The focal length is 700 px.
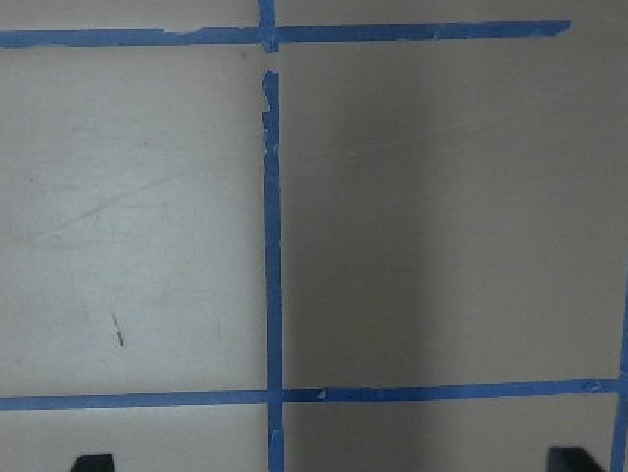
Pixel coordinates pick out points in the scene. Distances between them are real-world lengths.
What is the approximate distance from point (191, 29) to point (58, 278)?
0.181 m

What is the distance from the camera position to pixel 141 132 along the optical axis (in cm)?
43.0

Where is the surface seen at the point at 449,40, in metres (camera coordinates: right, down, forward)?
(0.083, -0.119, 0.431)

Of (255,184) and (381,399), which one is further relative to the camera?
(381,399)

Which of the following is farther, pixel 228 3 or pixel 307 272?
pixel 307 272

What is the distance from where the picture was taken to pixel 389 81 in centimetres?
43.4

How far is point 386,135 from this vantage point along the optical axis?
1.453 ft

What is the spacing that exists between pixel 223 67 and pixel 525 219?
216 millimetres

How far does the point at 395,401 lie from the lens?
49.0 centimetres

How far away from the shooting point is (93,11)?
0.410 meters

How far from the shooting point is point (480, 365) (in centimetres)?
48.8

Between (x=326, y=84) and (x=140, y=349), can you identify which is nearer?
(x=326, y=84)

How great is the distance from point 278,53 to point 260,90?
0.081ft

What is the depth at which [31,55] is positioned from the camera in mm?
413

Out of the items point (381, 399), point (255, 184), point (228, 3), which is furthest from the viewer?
point (381, 399)

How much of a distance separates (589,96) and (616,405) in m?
0.216

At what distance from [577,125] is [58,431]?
397 millimetres

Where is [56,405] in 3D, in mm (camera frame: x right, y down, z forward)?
(-175, 115, 472)

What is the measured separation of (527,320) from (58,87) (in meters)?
0.339

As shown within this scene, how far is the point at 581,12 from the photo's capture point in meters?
0.433

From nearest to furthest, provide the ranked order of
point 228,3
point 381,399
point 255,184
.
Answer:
point 228,3 → point 255,184 → point 381,399

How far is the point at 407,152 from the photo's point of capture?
0.447 meters

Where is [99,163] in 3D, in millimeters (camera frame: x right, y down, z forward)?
(-135, -46, 433)
